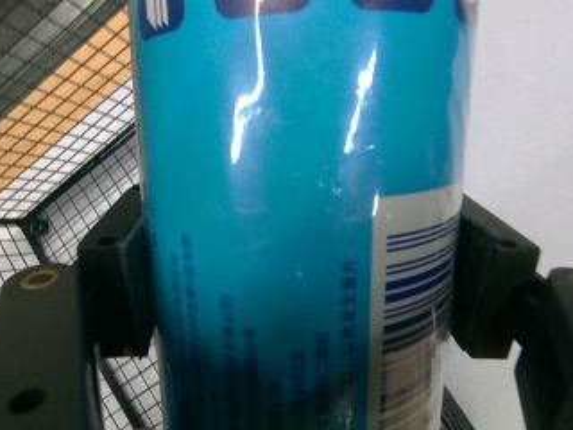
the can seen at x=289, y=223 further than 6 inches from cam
No.
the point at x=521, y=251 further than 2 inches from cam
Yes.
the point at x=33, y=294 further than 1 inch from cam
Yes.
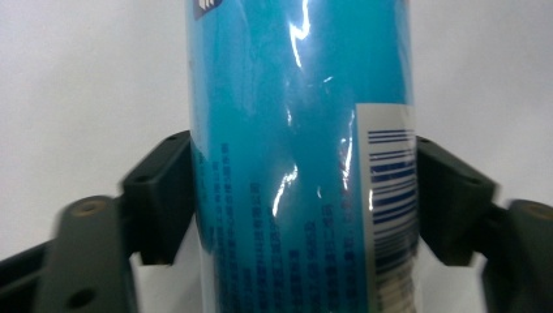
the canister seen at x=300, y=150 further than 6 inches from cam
No.
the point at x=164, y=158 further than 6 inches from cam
No.
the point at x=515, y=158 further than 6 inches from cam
No.
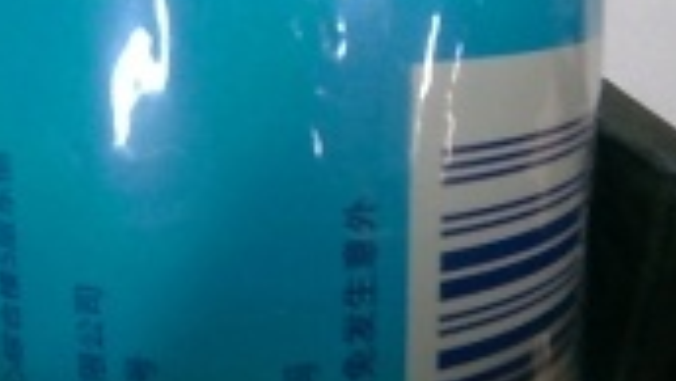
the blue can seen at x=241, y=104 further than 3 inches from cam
No.
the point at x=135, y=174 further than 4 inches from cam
No.
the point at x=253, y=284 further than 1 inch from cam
Yes.
